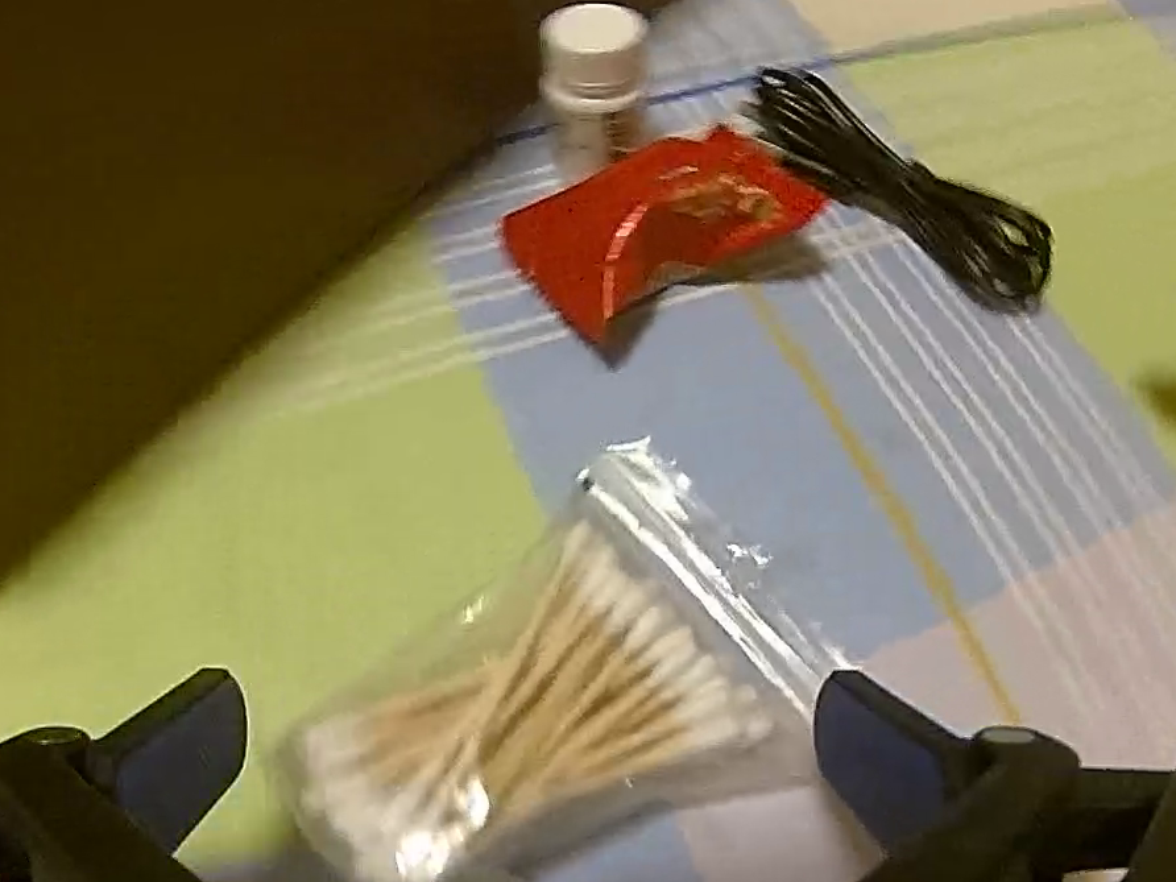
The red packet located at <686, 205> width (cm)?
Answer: Close to 3.3 cm.
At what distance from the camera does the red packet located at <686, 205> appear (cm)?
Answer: I'd estimate 21.9 cm.
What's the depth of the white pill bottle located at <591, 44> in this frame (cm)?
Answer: Roughly 23.0 cm.
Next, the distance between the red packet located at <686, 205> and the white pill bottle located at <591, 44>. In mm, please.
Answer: 50 mm
